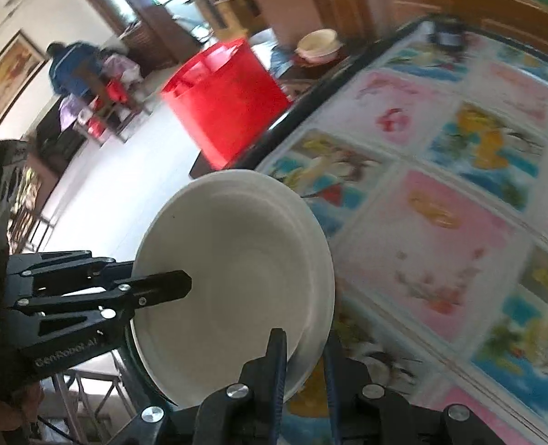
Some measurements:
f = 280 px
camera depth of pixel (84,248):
1.885 m.
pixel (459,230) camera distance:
0.212 m.
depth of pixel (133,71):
2.349 m.
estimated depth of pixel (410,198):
0.247 m.
